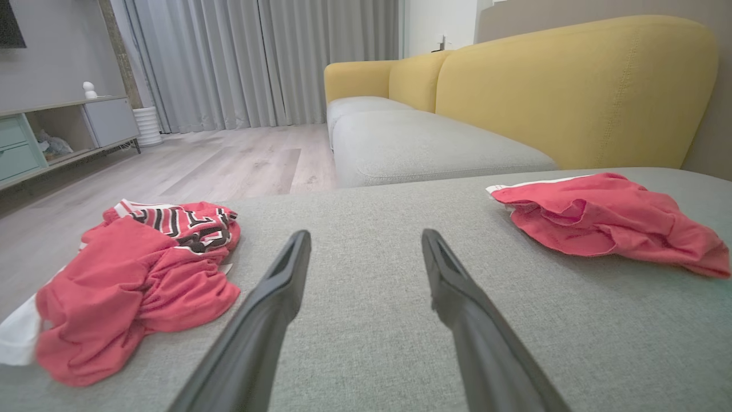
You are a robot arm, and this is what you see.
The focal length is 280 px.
### For this photo, is the surface at (378, 103) or the surface at (631, 294) closer to the camera?
the surface at (631, 294)

### is the yellow backrest at (572, 85) further away than 0.4 m from cam
Return a boolean.
true

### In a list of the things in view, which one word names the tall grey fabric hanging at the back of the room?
Curtains

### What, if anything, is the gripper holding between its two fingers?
The gripper isn't holding anything.

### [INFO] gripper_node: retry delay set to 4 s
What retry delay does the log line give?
The retry delay is 4 s.

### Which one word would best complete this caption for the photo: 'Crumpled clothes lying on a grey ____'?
Sofa

